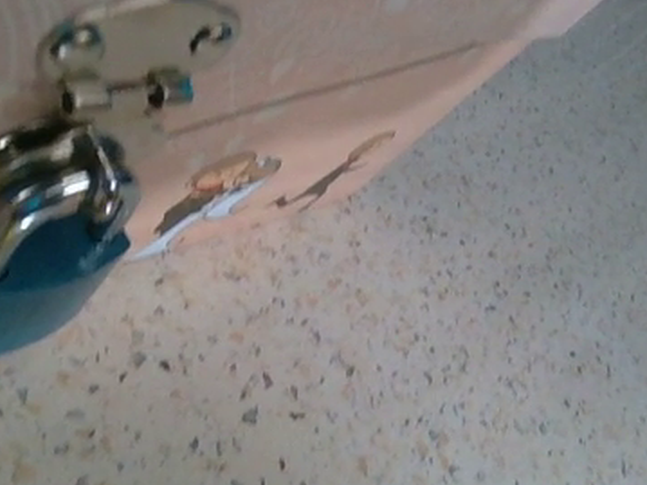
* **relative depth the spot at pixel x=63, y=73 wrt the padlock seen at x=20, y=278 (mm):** -22
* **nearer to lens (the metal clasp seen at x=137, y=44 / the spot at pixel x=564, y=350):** metal clasp seen at x=137, y=44
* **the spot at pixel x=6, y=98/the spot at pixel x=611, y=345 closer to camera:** spot at pixel x=6, y=98
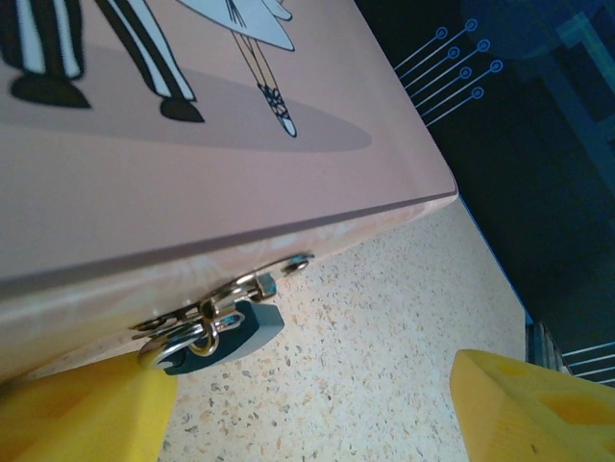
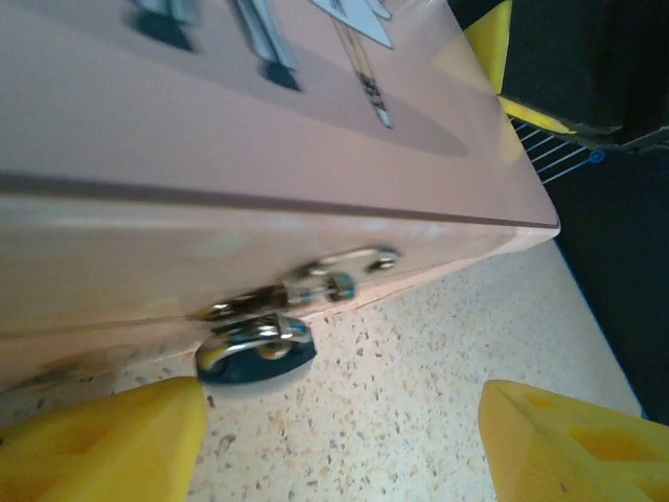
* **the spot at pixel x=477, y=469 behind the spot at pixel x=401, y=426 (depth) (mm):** 27
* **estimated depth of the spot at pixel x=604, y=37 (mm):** 147
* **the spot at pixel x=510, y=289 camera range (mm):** 341
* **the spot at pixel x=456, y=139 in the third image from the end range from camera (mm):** 253
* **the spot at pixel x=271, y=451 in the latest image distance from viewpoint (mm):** 122
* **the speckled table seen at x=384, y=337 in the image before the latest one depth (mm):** 225
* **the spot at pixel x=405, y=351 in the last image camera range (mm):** 194
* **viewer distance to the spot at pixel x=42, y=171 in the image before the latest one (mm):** 47
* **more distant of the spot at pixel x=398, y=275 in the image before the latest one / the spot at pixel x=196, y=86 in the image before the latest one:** spot at pixel x=398, y=275 in the image before the latest one
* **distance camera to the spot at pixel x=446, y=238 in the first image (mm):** 220
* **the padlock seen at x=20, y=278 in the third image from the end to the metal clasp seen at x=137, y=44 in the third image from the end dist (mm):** 37
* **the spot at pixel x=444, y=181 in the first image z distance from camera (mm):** 235
